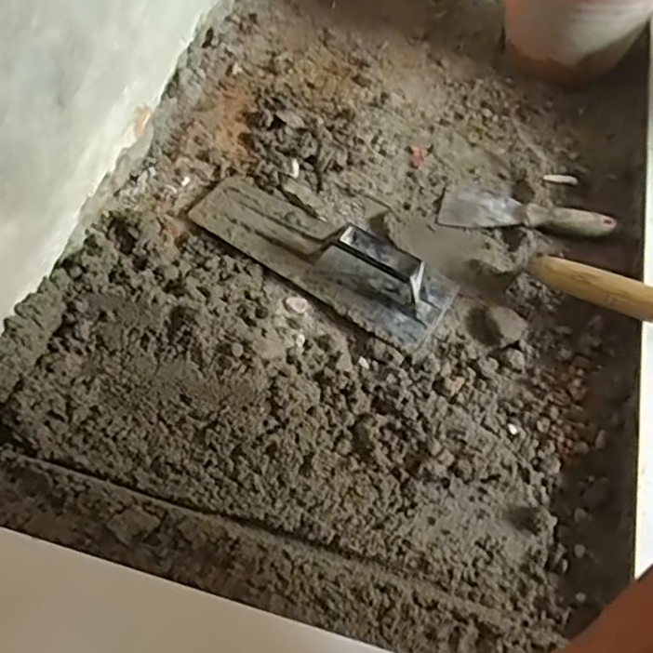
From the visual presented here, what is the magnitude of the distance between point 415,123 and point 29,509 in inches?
25.67

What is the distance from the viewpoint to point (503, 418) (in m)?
0.604

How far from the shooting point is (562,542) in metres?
0.543

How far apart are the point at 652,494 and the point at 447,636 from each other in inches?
8.77

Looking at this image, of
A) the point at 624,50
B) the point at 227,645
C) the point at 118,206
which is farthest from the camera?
the point at 624,50

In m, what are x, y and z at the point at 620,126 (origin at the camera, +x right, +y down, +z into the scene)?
(0.417, -0.283, 0.878)

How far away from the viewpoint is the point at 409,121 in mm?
842

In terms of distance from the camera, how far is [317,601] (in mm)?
480

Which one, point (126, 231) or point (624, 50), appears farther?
point (624, 50)

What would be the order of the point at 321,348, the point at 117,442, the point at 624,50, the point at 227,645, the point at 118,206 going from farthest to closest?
the point at 624,50, the point at 118,206, the point at 321,348, the point at 117,442, the point at 227,645

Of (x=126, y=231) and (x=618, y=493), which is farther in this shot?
(x=126, y=231)

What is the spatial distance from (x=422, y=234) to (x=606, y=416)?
0.286 m

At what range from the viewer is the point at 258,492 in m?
0.535

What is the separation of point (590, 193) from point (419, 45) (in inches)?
13.40

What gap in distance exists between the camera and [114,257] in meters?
0.654

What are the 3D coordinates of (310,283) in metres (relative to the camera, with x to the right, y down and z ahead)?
(-0.018, -0.047, 0.669)

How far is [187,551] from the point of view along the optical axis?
48.9 centimetres

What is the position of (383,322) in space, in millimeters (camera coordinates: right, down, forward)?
(60, -4, 647)

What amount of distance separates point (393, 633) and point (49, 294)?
1.385ft

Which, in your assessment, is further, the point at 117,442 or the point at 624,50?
the point at 624,50

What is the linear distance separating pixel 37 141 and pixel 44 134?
0.011 metres

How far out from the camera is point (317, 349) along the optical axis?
634mm

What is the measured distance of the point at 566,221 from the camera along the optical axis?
2.363 feet
